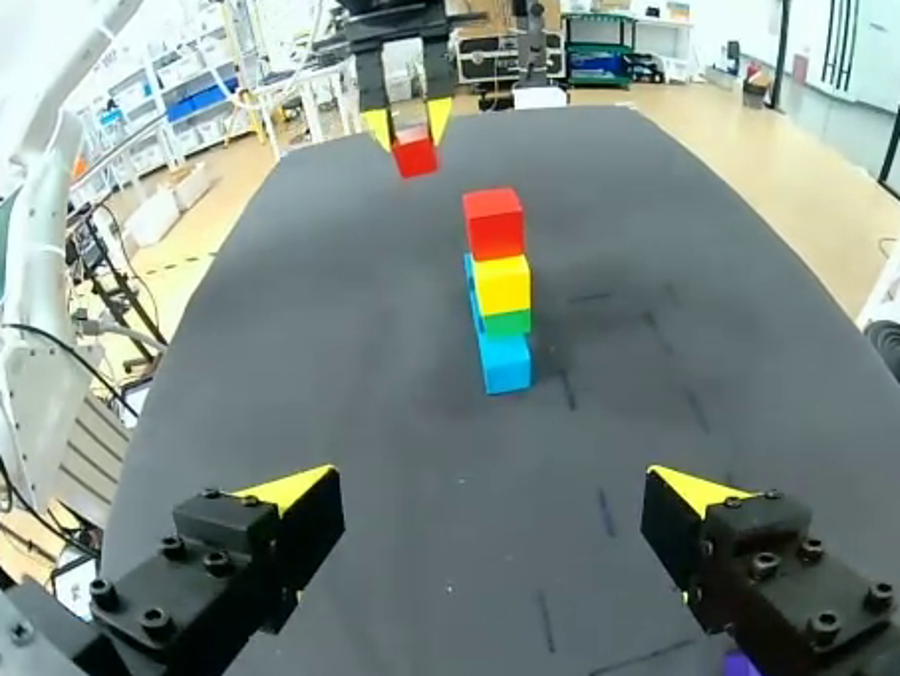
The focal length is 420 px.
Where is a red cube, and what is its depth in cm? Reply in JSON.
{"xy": [491, 211], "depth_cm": 22.1}
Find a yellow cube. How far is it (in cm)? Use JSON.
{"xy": [501, 279], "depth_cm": 23.4}
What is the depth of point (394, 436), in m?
0.26
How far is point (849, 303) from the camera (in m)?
1.37
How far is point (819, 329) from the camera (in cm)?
30.1
